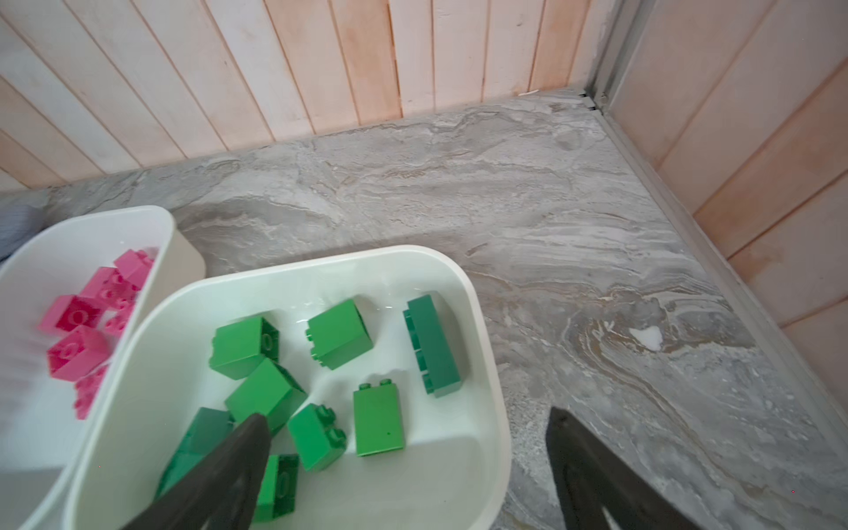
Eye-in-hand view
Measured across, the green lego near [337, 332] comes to four centimetres.
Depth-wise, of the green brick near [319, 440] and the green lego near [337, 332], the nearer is the green brick.
